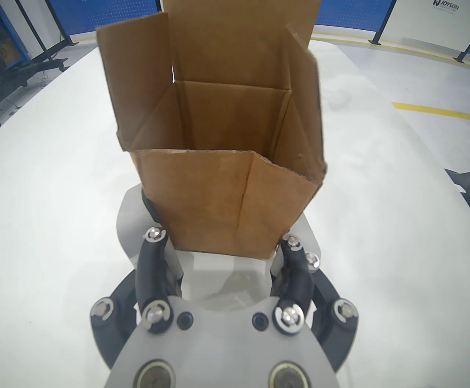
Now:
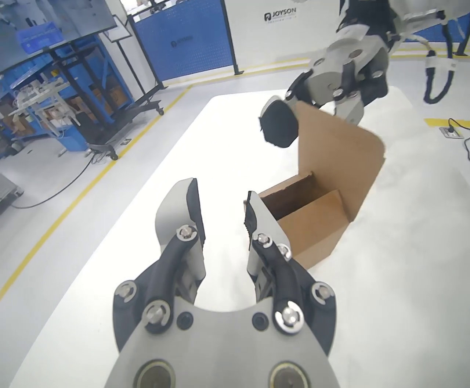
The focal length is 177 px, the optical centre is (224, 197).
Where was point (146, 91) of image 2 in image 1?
[47, 47]
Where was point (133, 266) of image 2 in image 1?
out of view
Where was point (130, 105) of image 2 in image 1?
[24, 64]
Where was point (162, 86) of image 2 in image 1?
[70, 42]
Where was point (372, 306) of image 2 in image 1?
hidden
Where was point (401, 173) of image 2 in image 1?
[352, 126]
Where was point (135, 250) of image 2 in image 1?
out of view
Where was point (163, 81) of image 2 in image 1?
[72, 36]
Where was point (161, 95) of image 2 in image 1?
[68, 52]
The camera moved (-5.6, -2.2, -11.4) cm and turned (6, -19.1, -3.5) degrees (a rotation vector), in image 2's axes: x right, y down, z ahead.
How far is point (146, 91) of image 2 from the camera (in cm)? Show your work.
Same point in image 1: (47, 47)
Lens distortion: too large to triangulate
Depth by eye ≈ 311.7 cm
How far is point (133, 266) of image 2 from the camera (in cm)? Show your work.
Same point in image 1: out of view, so can't triangulate
Depth by eye ≈ 27.1 cm
